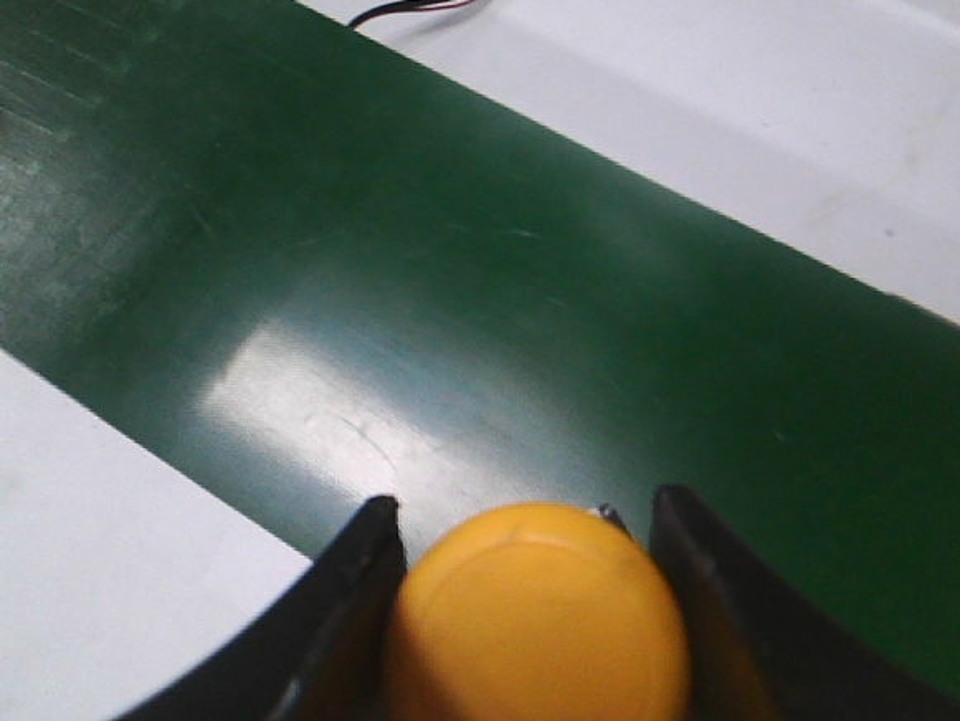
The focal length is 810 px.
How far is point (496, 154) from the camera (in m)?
0.255
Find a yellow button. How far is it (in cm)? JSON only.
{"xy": [541, 627], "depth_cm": 9.1}
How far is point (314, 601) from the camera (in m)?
0.084
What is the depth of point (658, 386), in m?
0.230
